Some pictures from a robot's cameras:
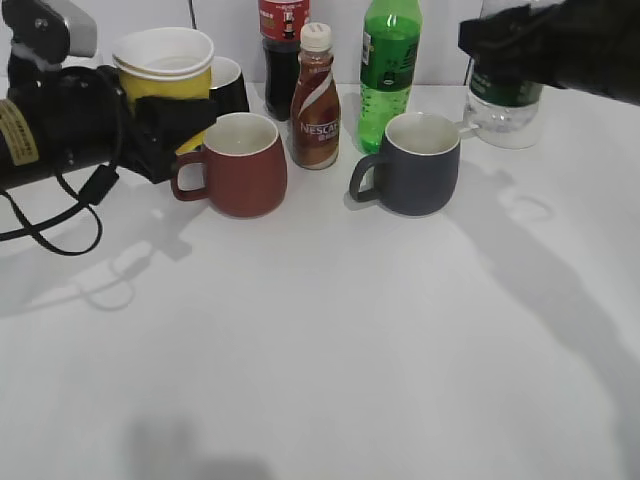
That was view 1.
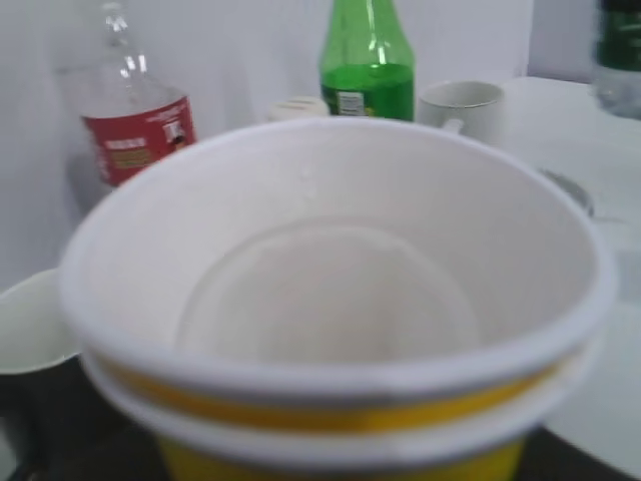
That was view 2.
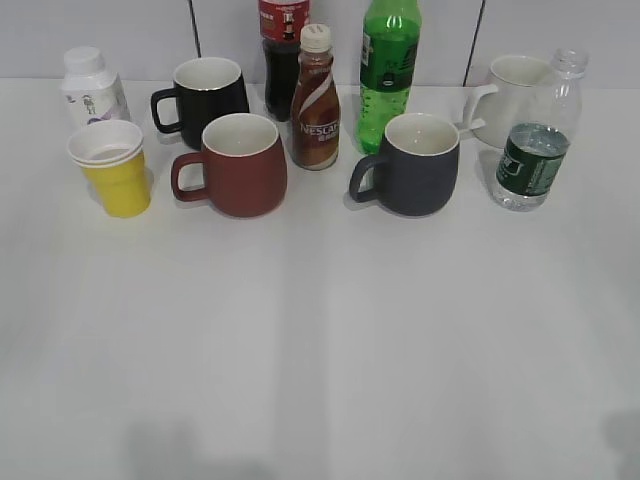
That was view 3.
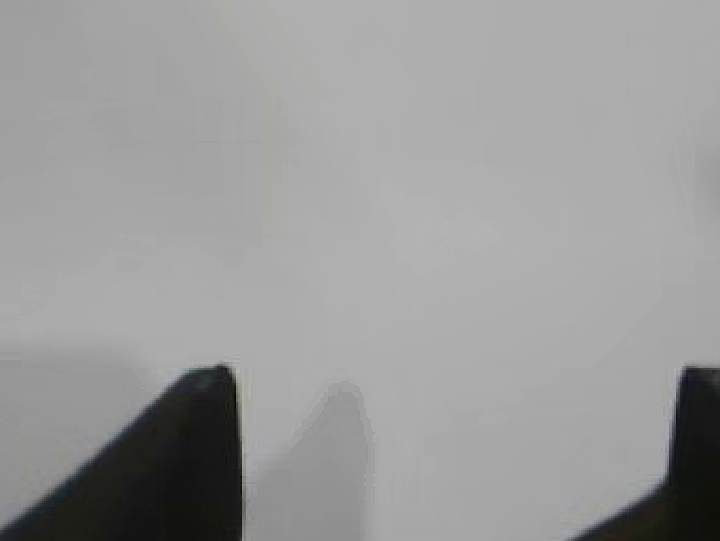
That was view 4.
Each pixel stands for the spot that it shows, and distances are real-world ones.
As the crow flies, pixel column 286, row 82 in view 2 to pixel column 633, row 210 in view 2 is 0.33 m.
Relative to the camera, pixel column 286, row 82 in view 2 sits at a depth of 0.48 m.
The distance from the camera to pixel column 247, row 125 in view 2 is 0.46 m.
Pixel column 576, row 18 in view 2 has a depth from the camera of 0.70 m.
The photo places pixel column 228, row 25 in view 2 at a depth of 0.42 m.
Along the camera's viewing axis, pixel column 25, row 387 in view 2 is 0.21 m out.
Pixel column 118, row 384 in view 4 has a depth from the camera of 0.27 m.
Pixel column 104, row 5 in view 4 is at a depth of 0.31 m.
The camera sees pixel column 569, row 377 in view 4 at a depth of 0.26 m.
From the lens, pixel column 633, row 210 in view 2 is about 0.42 m away.
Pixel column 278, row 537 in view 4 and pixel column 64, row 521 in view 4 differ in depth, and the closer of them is pixel column 64, row 521 in view 4.
